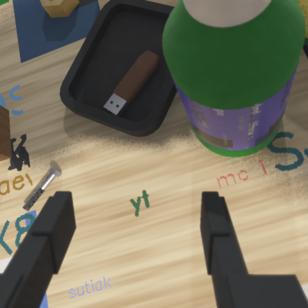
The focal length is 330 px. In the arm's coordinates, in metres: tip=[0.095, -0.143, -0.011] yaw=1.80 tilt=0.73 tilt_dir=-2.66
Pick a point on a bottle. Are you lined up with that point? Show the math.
Bottle: pixel (234, 68)
Where the gripper would land if lowered vertically: (176, 226)
Offset right in the image: about 0.039 m
Offset up in the image: about 0.046 m
Image right, in the arm's axes = (cos(yaw), sin(yaw)) = (cos(1.80), sin(1.80)) = (-0.227, 0.974)
Image up, in the arm's axes = (-sin(yaw), cos(yaw)) = (-0.974, -0.227)
Move = offset right * image right + offset up * image up = 0.039 * (-0.227, 0.974) + 0.046 * (-0.974, -0.227) = (-0.054, 0.028) m
Goal = tip + move = (0.095, -0.143) + (-0.054, 0.028) = (0.041, -0.115) m
Distance to move = sqrt((-0.054)^2 + 0.028^2) = 0.061 m
Lined up (within 0.02 m)? 0.061 >= 0.02, so no
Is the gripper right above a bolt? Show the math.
Bolt: pixel (42, 188)
Where the gripper would land if lowered vertically: (176, 226)
Offset right in the image: about -0.089 m
Offset up in the image: about 0.025 m
Image right, in the arm's axes = (cos(yaw), sin(yaw)) = (cos(1.80), sin(1.80)) = (-0.227, 0.974)
Image up, in the arm's axes = (-sin(yaw), cos(yaw)) = (-0.974, -0.227)
Move = offset right * image right + offset up * image up = -0.089 * (-0.227, 0.974) + 0.025 * (-0.974, -0.227) = (-0.004, -0.092) m
Goal = tip + move = (0.095, -0.143) + (-0.004, -0.092) = (0.091, -0.235) m
Distance to move = sqrt((-0.004)^2 + (-0.092)^2) = 0.092 m
Lined up (within 0.02 m)? 0.092 >= 0.02, so no
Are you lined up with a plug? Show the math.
Plug: pixel (132, 82)
Where the gripper would land if lowered vertically: (176, 226)
Offset right in the image: about -0.027 m
Offset up in the image: about 0.092 m
Image right, in the arm's axes = (cos(yaw), sin(yaw)) = (cos(1.80), sin(1.80)) = (-0.227, 0.974)
Image up, in the arm's axes = (-sin(yaw), cos(yaw)) = (-0.974, -0.227)
Move = offset right * image right + offset up * image up = -0.027 * (-0.227, 0.974) + 0.092 * (-0.974, -0.227) = (-0.083, -0.047) m
Goal = tip + move = (0.095, -0.143) + (-0.083, -0.047) = (0.012, -0.190) m
Distance to move = sqrt((-0.083)^2 + (-0.047)^2) = 0.095 m
Lined up (within 0.02 m)? 0.095 >= 0.02, so no
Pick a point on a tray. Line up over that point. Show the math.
Tray: pixel (113, 61)
Where the gripper would land if lowered vertically: (176, 226)
Offset right in the image: about -0.045 m
Offset up in the image: about 0.116 m
Image right, in the arm's axes = (cos(yaw), sin(yaw)) = (cos(1.80), sin(1.80)) = (-0.227, 0.974)
Image up, in the arm's axes = (-sin(yaw), cos(yaw)) = (-0.974, -0.227)
Move = offset right * image right + offset up * image up = -0.045 * (-0.227, 0.974) + 0.116 * (-0.974, -0.227) = (-0.103, -0.070) m
Goal = tip + move = (0.095, -0.143) + (-0.103, -0.070) = (-0.008, -0.213) m
Distance to move = sqrt((-0.103)^2 + (-0.070)^2) = 0.125 m
Lined up to begin with (within 0.02 m)? 0.125 >= 0.02, so no
